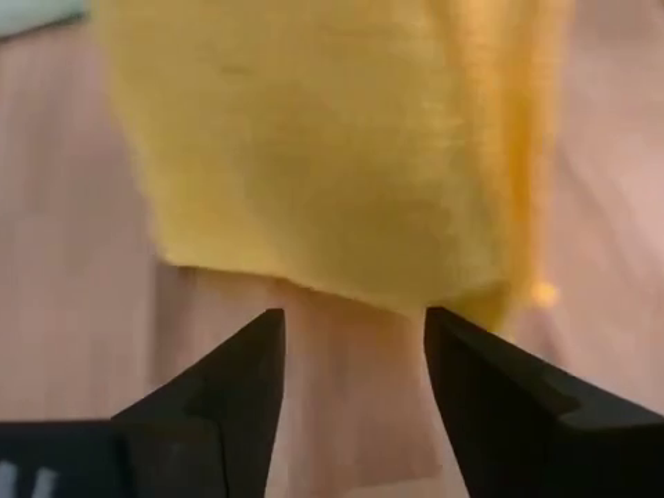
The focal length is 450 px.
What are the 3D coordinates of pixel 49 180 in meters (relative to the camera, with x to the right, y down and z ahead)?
(-0.120, -0.029, 0.186)

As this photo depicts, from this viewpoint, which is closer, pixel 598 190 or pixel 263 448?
pixel 263 448

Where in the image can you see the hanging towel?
(338, 139)

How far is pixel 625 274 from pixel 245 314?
0.412 ft

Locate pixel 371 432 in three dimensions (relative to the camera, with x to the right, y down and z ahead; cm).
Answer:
(1.2, 5.4, 13.2)

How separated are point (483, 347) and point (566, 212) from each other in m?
0.100

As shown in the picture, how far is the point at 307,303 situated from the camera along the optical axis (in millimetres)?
152

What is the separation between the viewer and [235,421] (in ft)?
0.208

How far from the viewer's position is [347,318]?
0.148 meters

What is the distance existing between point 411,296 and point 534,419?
2.91 inches

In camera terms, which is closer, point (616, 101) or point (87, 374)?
point (87, 374)

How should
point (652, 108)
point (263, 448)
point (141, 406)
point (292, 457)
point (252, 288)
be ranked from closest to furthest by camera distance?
point (141, 406), point (263, 448), point (292, 457), point (252, 288), point (652, 108)

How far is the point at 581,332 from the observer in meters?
0.140

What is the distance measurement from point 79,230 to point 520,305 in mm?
163

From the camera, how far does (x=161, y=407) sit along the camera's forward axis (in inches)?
2.36

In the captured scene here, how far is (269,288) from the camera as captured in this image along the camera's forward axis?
15.5 centimetres

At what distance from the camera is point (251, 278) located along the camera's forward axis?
157 millimetres

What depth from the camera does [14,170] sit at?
0.190m
